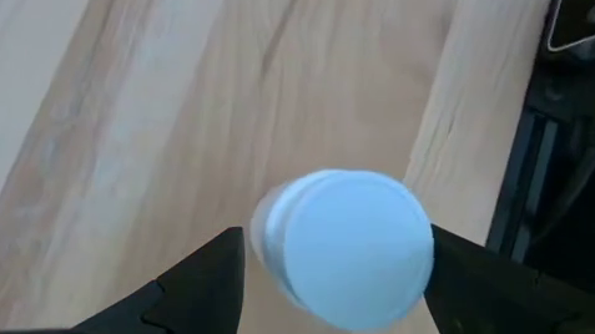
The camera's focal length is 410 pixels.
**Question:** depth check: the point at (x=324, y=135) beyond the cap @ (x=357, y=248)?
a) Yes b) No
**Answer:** a)

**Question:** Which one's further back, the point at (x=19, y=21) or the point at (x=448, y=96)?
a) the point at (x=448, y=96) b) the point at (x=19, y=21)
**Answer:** a)

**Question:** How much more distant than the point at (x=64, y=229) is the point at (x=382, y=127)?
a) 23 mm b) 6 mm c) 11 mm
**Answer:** a)

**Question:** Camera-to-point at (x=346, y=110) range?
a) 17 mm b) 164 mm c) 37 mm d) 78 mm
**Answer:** b)

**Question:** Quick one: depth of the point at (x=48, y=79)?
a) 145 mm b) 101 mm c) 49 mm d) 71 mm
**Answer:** a)

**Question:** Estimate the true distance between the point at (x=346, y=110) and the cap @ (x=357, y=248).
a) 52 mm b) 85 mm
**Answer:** b)

